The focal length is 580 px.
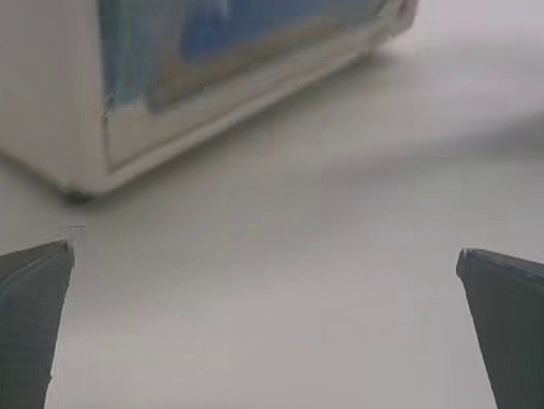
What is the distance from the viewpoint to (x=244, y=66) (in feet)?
0.949

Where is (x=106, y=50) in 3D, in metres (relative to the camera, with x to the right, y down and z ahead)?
(-0.062, -0.058, 0.214)

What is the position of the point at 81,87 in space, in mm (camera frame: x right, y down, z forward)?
(-71, -44, 214)

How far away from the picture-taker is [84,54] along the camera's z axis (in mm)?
208

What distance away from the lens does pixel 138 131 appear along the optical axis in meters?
0.246

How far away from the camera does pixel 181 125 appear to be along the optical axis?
268mm

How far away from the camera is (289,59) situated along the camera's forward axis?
0.322 m

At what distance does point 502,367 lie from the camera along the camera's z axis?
8.9 cm

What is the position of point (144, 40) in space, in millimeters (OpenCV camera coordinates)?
(-51, -65, 228)

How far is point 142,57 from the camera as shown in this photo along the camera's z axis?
0.757 feet

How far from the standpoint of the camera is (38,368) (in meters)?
0.080

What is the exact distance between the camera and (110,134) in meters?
0.234
